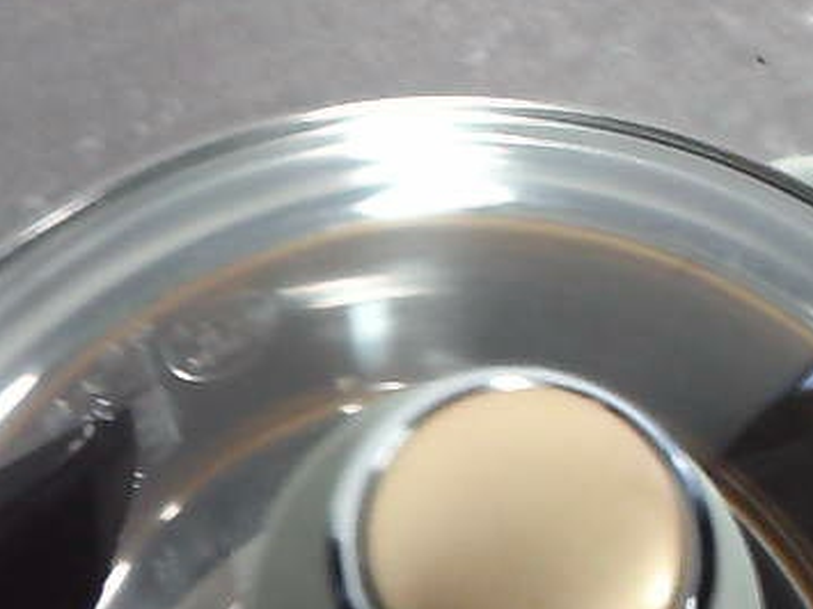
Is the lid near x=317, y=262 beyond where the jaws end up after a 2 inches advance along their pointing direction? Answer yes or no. Yes
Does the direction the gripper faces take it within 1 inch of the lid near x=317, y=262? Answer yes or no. No
